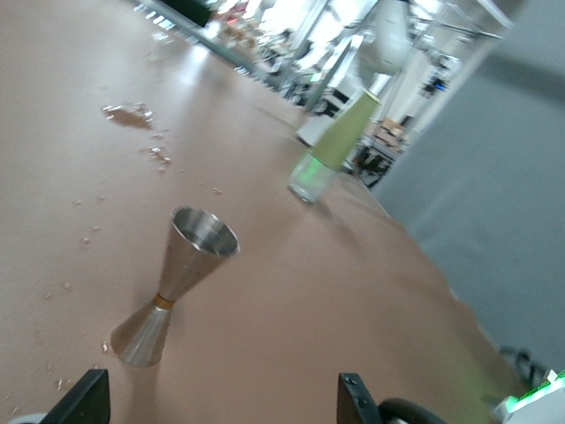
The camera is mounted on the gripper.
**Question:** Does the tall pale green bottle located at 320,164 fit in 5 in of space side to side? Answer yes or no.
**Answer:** yes

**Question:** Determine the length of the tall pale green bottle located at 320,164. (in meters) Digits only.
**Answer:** 0.236

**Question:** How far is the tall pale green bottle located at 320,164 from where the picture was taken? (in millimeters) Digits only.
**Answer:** 767

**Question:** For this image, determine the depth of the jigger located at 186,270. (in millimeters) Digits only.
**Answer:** 239

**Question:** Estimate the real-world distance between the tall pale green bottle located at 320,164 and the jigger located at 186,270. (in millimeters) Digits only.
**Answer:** 584

